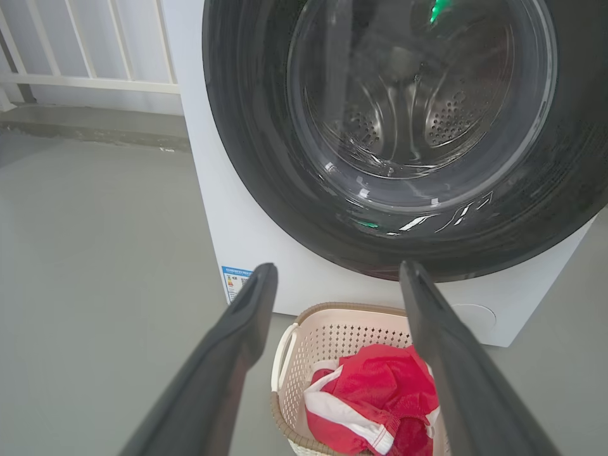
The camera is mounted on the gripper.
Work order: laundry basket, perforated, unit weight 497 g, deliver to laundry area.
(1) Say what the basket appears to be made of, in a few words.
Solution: Perforated, light-coloured plastic.
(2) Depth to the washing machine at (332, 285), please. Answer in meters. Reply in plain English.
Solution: In camera coordinates, the washing machine at (332, 285) has a depth of 0.573 m.
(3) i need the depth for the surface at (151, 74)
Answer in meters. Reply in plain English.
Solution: In this image, the depth of the surface at (151, 74) is roughly 1.318 m.
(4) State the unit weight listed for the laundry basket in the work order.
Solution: The listed unit weight is 497 g.
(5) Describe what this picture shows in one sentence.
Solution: A gripper's two dark fingers reach toward a light-coloured basket holding red and white fabric, in front of a white front-loading washing machine on a grey floor.
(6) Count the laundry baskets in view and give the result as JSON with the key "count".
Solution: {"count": 1}
